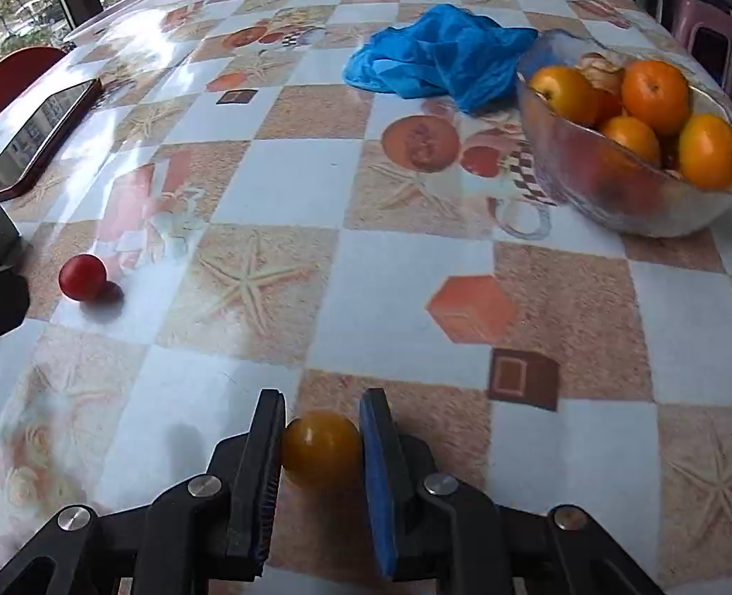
From the camera, how far is the spot at pixel (x=436, y=321)?
approx. 6.1 inches

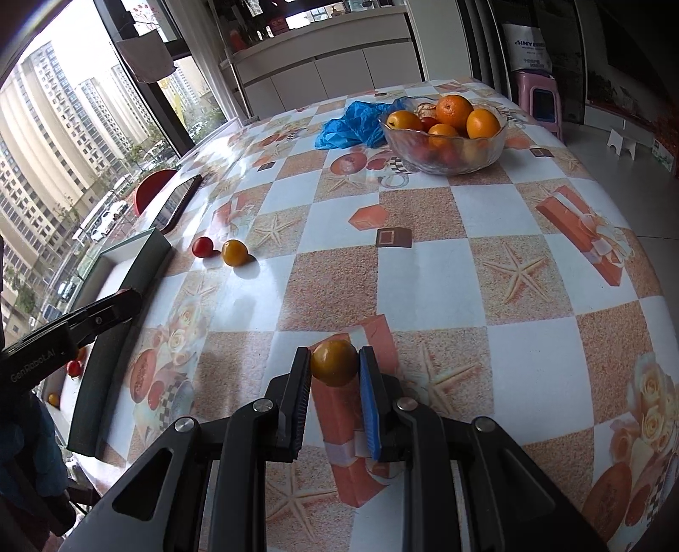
From the camera, how far is the spot at pixel (x=423, y=125)?
approx. 8.2 inches

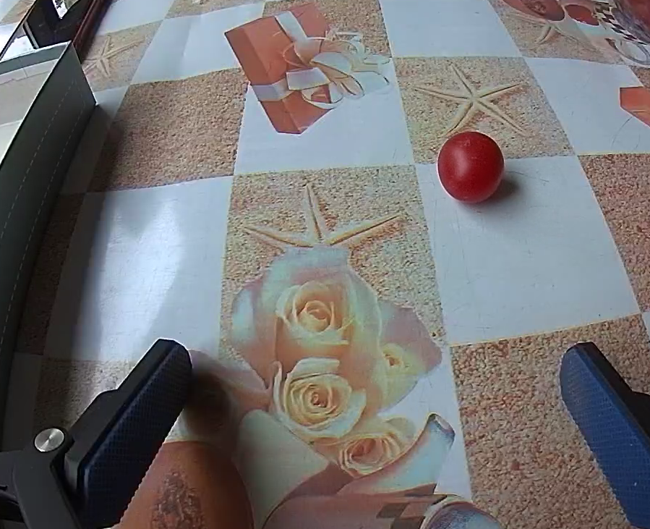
From the camera, how far is the spot at pixel (x=483, y=22)?
approx. 7.8 inches

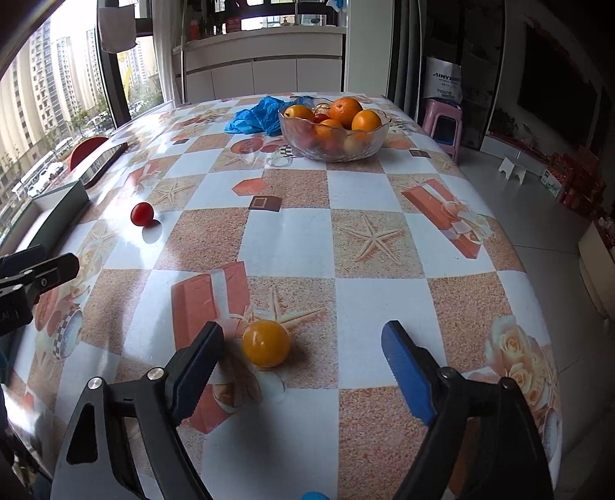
From the camera, how far is the spot at pixel (x=129, y=297)?
approx. 5.2 inches

